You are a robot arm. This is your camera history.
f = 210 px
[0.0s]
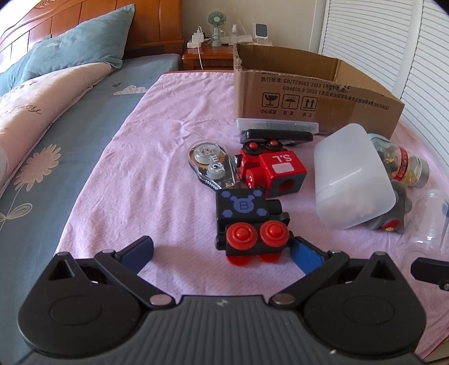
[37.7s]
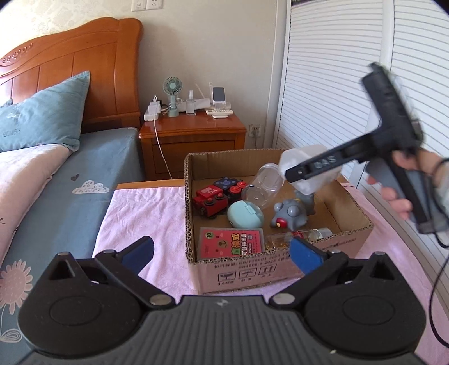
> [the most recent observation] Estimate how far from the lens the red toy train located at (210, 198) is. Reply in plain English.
The camera is separated from the red toy train located at (210, 198) by 32.2 cm.
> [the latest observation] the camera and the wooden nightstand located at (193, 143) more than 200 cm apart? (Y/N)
N.
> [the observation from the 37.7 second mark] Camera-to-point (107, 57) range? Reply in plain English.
Seen from the camera, point (107, 57) lies at a depth of 77.3 cm.
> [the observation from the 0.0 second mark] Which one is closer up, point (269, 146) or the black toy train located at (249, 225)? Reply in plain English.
Between the black toy train located at (249, 225) and point (269, 146), the nearer to the camera turns out to be the black toy train located at (249, 225).
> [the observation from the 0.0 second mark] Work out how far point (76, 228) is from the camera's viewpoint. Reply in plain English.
Point (76, 228) sits 15.4 cm from the camera.
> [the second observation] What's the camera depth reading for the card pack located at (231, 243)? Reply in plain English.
The estimated depth of the card pack located at (231, 243) from the camera is 26.8 cm.
